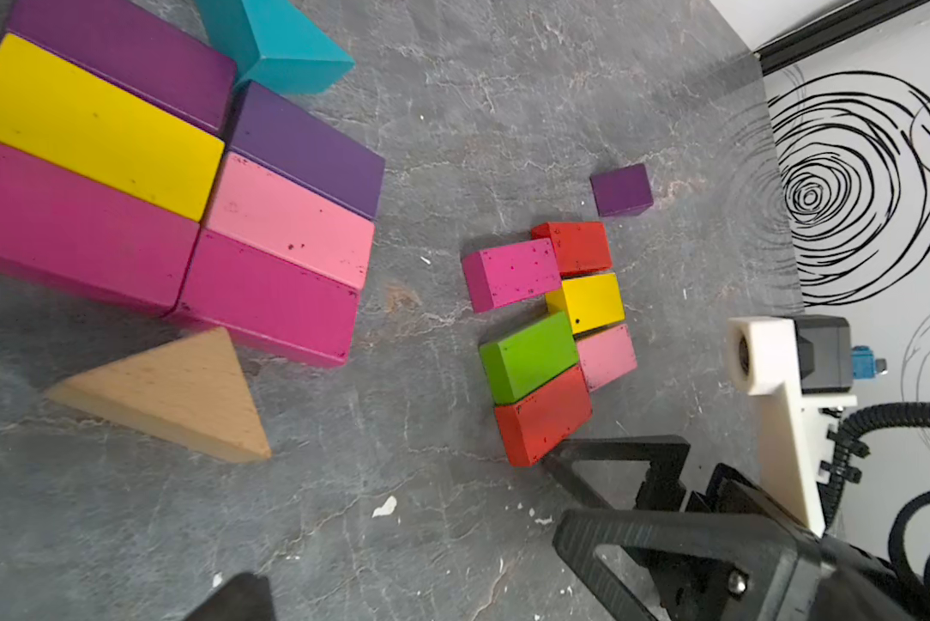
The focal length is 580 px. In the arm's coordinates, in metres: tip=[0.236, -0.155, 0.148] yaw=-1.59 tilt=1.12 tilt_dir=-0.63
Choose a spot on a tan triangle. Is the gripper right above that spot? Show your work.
Tan triangle: pixel (175, 390)
Where the gripper would land: (194, 555)
Offset right in the image ~ -0.024 m
Offset up in the image ~ 0.042 m
Image right, in the arm's axes = (cos(yaw), sin(yaw)) = (cos(-1.59), sin(-1.59)) = (-0.019, -1.000)
Image up, in the arm's axes = (-sin(yaw), cos(yaw)) = (1.000, -0.019)
Move = offset right * image right + offset up * image up = -0.024 * (-0.019, -1.000) + 0.042 * (1.000, -0.019) = (0.042, 0.023) m
Goal = tip + move = (0.236, -0.155) + (0.042, 0.023) = (0.278, -0.132) m
Distance to move = sqrt(0.042**2 + 0.023**2) = 0.048 m
Lined up (within 0.02 m)? 0.048 >= 0.02, so no
